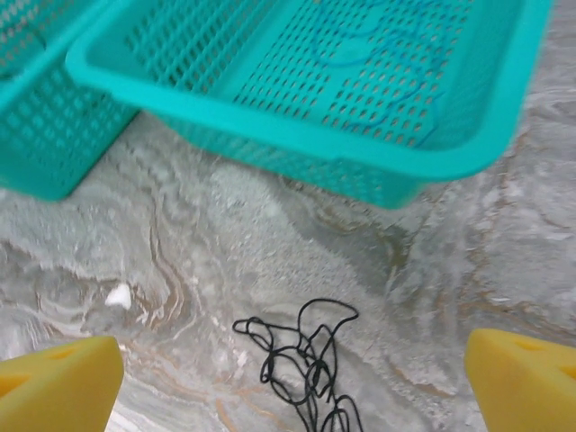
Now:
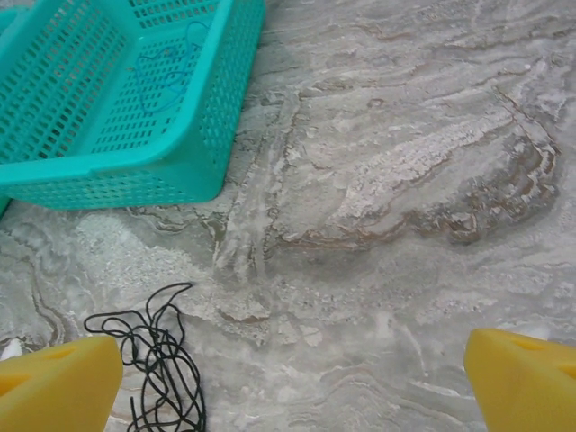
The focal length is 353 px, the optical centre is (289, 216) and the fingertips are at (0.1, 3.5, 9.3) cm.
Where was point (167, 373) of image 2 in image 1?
[315, 413]
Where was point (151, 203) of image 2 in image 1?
[318, 184]
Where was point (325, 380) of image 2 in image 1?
out of view
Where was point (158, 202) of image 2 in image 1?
[331, 187]
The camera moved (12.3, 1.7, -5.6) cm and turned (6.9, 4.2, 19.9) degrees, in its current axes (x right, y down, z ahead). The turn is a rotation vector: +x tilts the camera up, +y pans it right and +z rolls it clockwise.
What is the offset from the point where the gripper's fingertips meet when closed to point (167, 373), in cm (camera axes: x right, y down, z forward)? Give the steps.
Same point in image 1: (315, 413)
Lens distortion: small
Without the rotation = (315, 413) rotated by (-6.9, -4.2, -19.9) degrees = (368, 452)
Disparity in x = 368 - 167 = 201 px
Pixels from centre = 368 - 289 = 79 px
Depth = (focal length * move right - pixels from centre * move ahead) / disparity = (353 * 12.3 - 79 * (-5.6)) / 201 = (4341.9 - (-442.4)) / 201 = 4784.3 / 201 = 23.8 cm
Right of the camera = (x - centre x) * depth / focal length = (167 - 289) * 23.8 / 353 = -8.2 cm
Down from the camera = (y - centre y) * depth / focal length = (373 - 216) * 23.8 / 353 = 10.6 cm
Offset = (right, down, depth) - fingertips = (-8.2, 10.6, 23.8) - (0.1, 3.5, 9.3) = (-8.3, 7.1, 14.5) cm
Is that point where the fingertips would close? no
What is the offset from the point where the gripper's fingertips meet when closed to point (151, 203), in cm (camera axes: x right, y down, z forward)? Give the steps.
Same point in image 1: (318, 184)
Lens distortion: small
Without the rotation = (318, 184) rotated by (-6.9, -4.2, -19.9) degrees = (287, 222)
Disparity in x = 287 - 151 = 136 px
Pixels from centre = 287 - 289 = -2 px
Depth = (focal length * move right - pixels from centre * move ahead) / disparity = (353 * 12.3 - (-2) * (-5.6)) / 136 = (4341.9 - 11.2) / 136 = 4330.7 / 136 = 31.8 cm
Right of the camera = (x - centre x) * depth / focal length = (151 - 289) * 31.8 / 353 = -12.4 cm
Down from the camera = (y - centre y) * depth / focal length = (203 - 216) * 31.8 / 353 = -1.2 cm
Offset = (right, down, depth) - fingertips = (-12.4, -1.2, 31.8) - (0.1, 3.5, 9.3) = (-12.5, -4.7, 22.5) cm
Is that point where the fingertips would close? no
